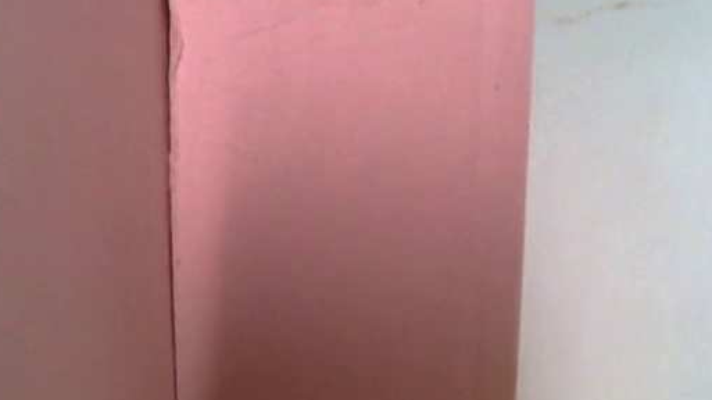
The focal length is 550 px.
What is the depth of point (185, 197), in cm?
6.2
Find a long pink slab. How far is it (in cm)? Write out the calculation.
Position in the image: (353, 78)
Endpoints: (175, 276), (519, 276)
Size in pixels = 519 - 175 = 344 px
True size ≈ 3.9 cm
Depth = focal length × true size / size in pixels = 550 × 3.9 / 344 = 6.2 cm
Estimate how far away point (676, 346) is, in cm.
14.7
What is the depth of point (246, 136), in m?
0.061
